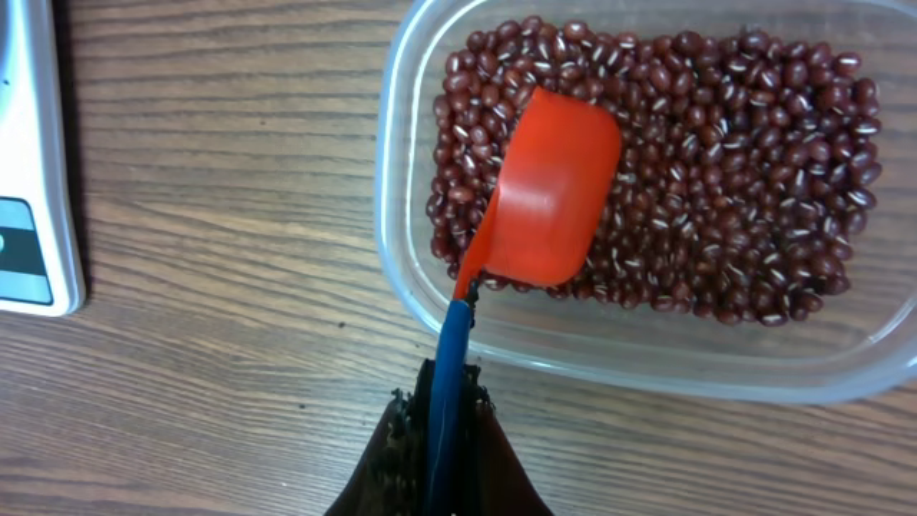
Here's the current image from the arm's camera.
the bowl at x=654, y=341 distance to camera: 20.1 cm
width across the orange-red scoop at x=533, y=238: 3.3 cm
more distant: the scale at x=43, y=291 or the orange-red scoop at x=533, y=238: the scale
